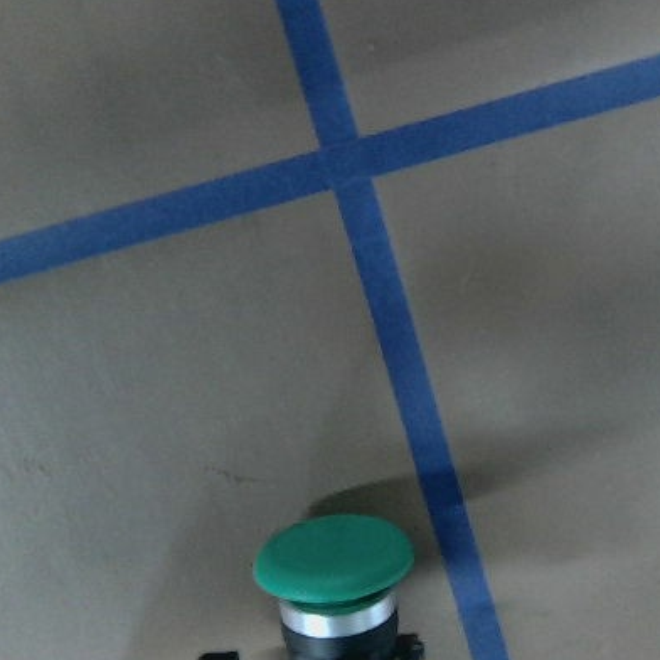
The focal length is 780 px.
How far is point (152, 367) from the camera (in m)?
0.202
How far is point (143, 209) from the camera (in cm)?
19.5
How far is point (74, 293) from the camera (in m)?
0.198
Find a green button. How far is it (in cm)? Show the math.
Pixel: (330, 564)
Edges: (256, 563), (411, 563)
Size in pixels = 411 - 256 = 155 px
Actual size ~ 3.7 cm
Distance from the camera = focal length * actual size / size in pixels = 780 * 3.7 / 155 = 18.6 cm
